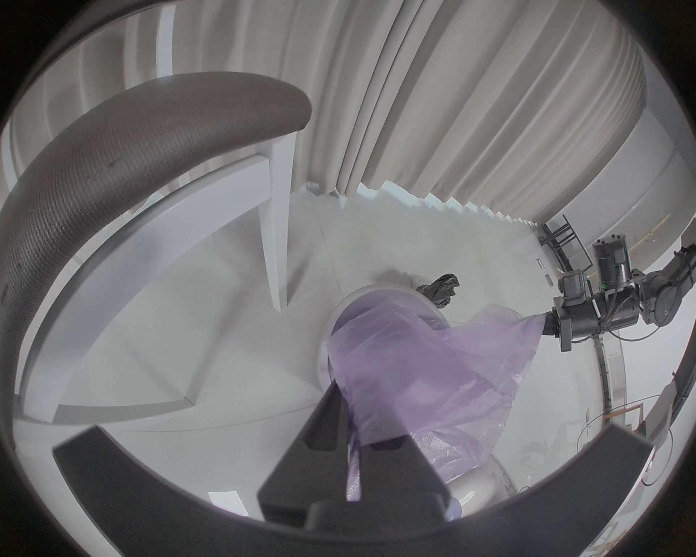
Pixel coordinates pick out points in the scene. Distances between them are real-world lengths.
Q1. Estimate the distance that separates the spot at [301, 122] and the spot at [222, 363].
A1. Approximately 47.1 centimetres

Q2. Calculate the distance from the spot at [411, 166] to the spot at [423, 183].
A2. Approximately 9.7 centimetres

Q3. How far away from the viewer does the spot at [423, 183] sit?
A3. Approximately 79.3 centimetres

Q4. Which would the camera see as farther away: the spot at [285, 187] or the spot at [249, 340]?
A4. The spot at [249, 340]

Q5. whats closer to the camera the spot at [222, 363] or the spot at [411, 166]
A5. The spot at [222, 363]

